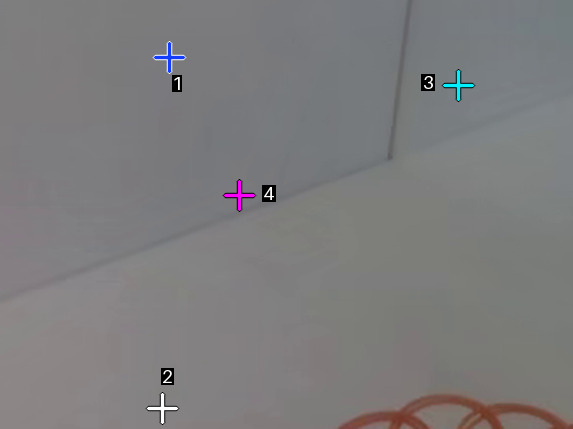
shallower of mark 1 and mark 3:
mark 1
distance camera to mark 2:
467 mm
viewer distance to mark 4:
627 mm
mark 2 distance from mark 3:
381 mm
